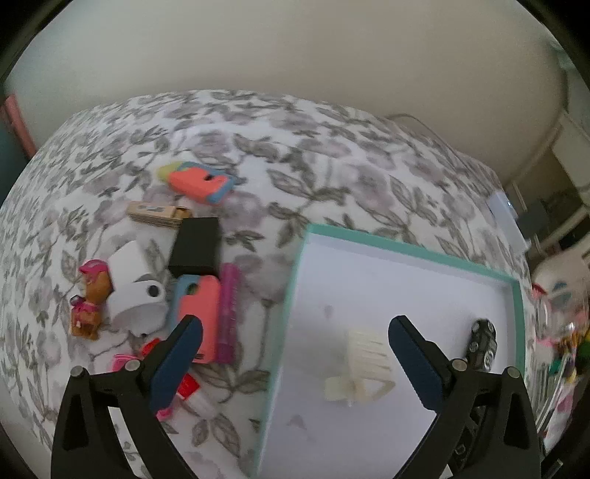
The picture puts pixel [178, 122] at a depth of 11.6 in.
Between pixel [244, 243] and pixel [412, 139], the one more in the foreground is pixel [244, 243].
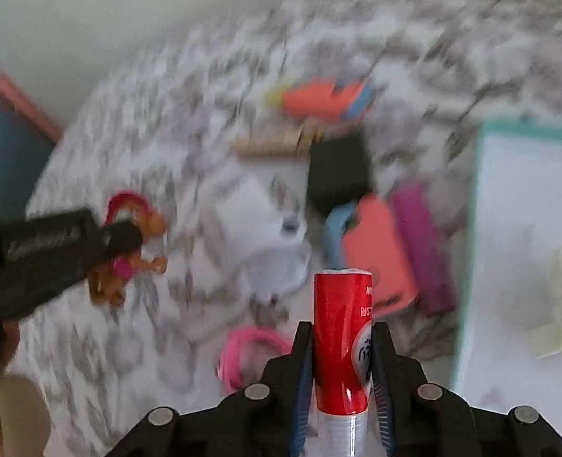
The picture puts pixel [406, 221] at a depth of 7.0 in.
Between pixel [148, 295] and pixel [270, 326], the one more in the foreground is pixel [270, 326].
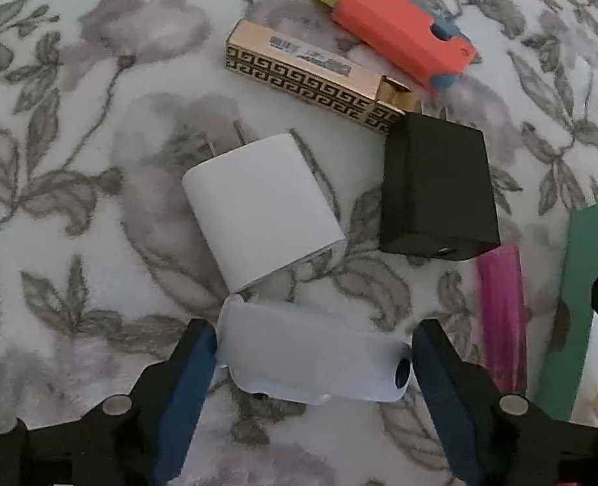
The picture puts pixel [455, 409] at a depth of 3.1 in.
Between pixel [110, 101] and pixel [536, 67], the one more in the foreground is pixel [110, 101].
